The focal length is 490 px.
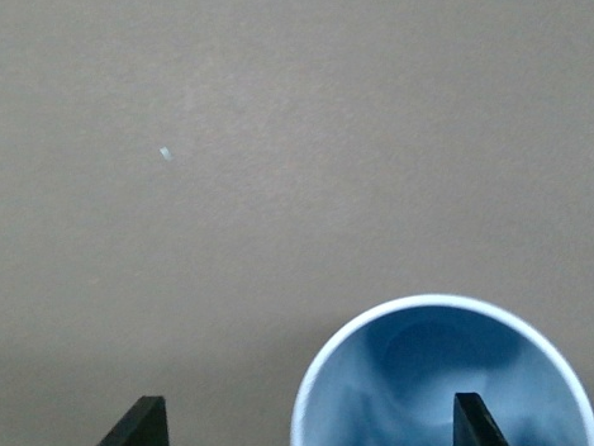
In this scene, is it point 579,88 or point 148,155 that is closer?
point 579,88

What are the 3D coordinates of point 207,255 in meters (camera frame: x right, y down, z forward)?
(-0.046, 0.017, 0.257)

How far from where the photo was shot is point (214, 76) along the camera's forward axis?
0.880ft

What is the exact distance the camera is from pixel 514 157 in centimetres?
22.6

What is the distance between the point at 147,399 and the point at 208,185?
0.134 metres

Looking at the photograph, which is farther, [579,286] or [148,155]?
[148,155]

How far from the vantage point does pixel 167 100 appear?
27.3 cm

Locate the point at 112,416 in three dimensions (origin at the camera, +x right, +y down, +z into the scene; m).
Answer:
(-0.095, 0.100, 0.259)

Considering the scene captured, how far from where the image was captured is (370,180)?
241 mm

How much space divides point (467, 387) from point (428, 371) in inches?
0.74

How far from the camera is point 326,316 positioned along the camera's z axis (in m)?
0.238

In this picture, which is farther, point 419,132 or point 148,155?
point 148,155

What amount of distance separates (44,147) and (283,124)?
5.39 inches

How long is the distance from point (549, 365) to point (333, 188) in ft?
0.413

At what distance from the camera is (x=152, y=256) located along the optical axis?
0.264 metres

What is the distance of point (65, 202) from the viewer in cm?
28.0

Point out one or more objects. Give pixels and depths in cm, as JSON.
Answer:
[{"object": "cup", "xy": [422, 432], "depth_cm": 20.6}]

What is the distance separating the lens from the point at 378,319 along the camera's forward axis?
21.6 centimetres
